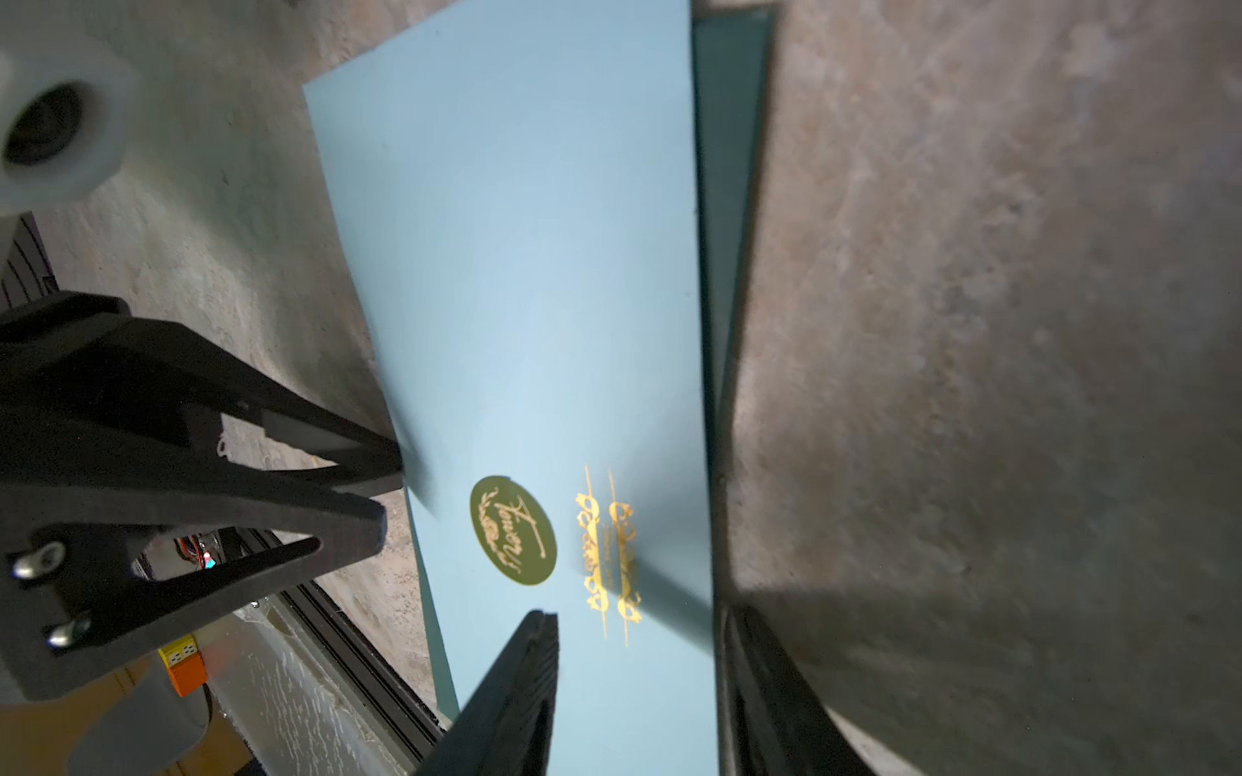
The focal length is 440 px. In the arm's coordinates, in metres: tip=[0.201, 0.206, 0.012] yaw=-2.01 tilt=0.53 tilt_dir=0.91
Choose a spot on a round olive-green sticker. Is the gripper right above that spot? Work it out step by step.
Round olive-green sticker: at (506, 513)
Spot straight below the gripper: (659, 594)
Offset right in the image: about -0.049 m
Offset up in the image: about 0.003 m
Image right, in the arm's axes = (cos(yaw), sin(yaw)) = (cos(-2.01), sin(-2.01)) = (-0.425, -0.905)
Image up, in the arm's axes = (-sin(yaw), cos(yaw)) = (0.905, -0.425)
Move = offset right * image right + offset up * image up = -0.049 * (-0.425, -0.905) + 0.003 * (0.905, -0.425) = (0.024, 0.043) m
New position = tip + move = (0.201, 0.206) + (0.024, 0.043) = (0.225, 0.249) m
Distance to move = sqrt(0.024^2 + 0.043^2) = 0.049 m
Lined up (within 0.02 m)? 0.049 >= 0.02, so no
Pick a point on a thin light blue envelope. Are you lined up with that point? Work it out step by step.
Thin light blue envelope: at (506, 130)
Spot straight below the gripper: (659, 594)
Offset right in the image: about -0.037 m
Offset up in the image: about 0.094 m
Image right, in the arm's axes = (cos(yaw), sin(yaw)) = (cos(-2.01), sin(-2.01)) = (-0.425, -0.905)
Image up, in the arm's axes = (-sin(yaw), cos(yaw)) = (0.905, -0.425)
Move = offset right * image right + offset up * image up = -0.037 * (-0.425, -0.905) + 0.094 * (0.905, -0.425) = (0.101, -0.006) m
New position = tip + move = (0.201, 0.206) + (0.101, -0.006) = (0.302, 0.200) m
Distance to move = sqrt(0.101^2 + (-0.006)^2) = 0.101 m
Lined up (within 0.02 m)? 0.101 >= 0.02, so no
